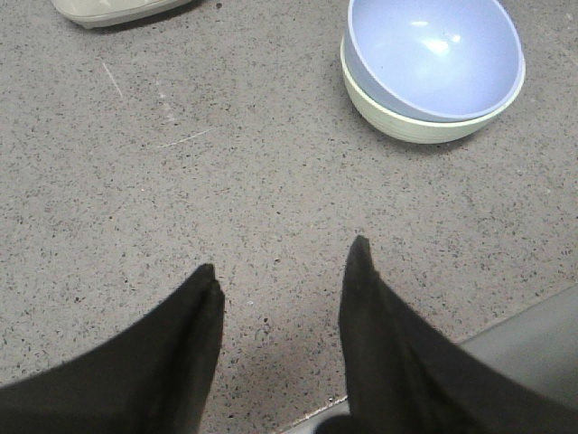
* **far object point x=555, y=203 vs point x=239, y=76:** Point x=239, y=76
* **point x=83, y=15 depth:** 39.1 centimeters
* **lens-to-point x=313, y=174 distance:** 34.4 centimeters
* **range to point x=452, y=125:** 29.9 centimeters
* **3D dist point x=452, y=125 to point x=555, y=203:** 10.5 centimeters
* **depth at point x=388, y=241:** 31.5 centimeters
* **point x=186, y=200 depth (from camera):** 33.4 centimeters
